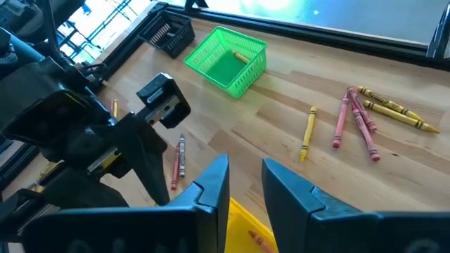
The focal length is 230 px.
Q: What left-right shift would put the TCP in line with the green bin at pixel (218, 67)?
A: left by 3.6 cm
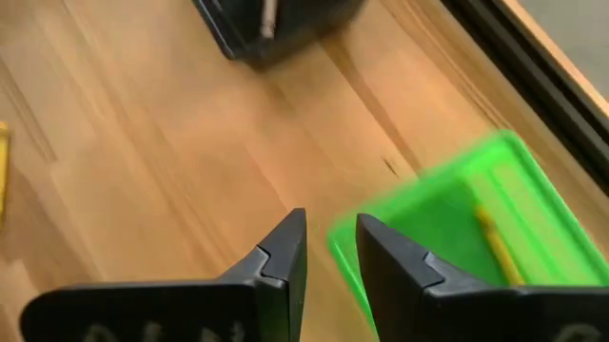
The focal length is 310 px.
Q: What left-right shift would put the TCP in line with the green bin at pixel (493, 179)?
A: right by 9.7 cm
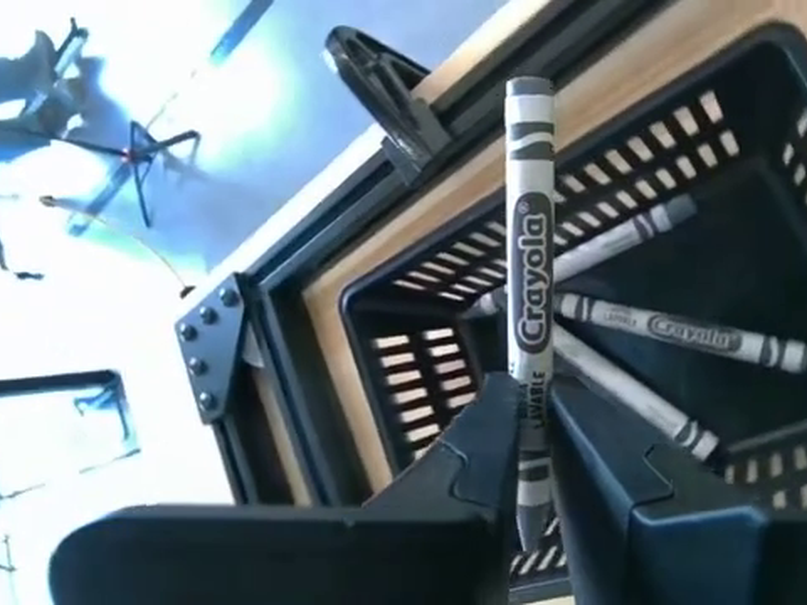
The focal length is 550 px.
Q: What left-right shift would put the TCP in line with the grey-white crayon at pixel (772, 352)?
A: right by 7.5 cm
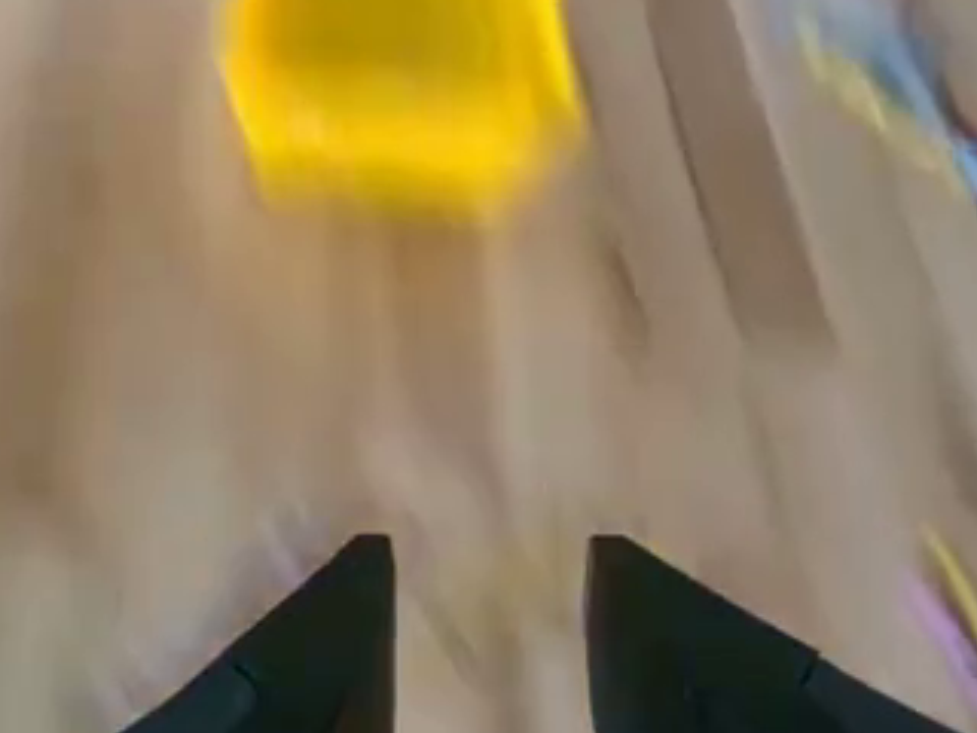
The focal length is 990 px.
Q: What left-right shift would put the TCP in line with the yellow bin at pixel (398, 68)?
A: left by 1.6 cm
